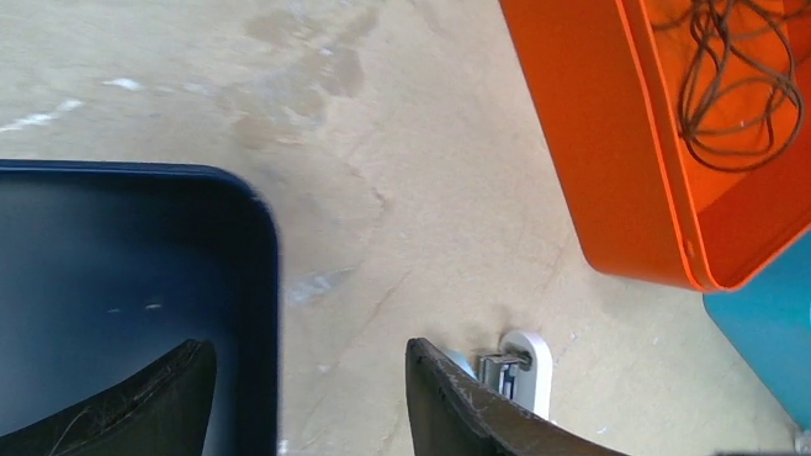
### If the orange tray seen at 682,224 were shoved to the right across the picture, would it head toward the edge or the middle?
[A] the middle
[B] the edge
[B] the edge

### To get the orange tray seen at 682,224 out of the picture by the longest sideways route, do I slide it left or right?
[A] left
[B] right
[A] left

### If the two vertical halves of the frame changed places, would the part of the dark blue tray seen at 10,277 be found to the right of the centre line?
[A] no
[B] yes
[B] yes

